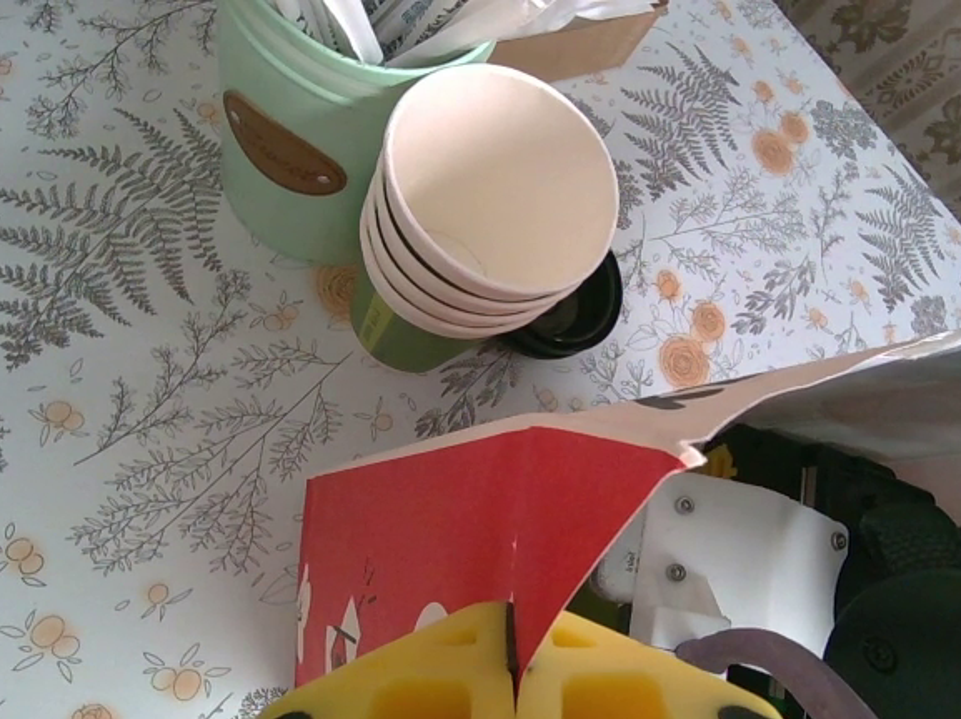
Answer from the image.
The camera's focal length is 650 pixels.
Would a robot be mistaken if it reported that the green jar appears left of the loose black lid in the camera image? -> no
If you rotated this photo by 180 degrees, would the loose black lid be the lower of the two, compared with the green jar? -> no
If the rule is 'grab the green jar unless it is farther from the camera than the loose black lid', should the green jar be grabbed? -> yes
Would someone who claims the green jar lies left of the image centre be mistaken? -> no
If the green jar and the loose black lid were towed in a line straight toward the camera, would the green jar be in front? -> yes
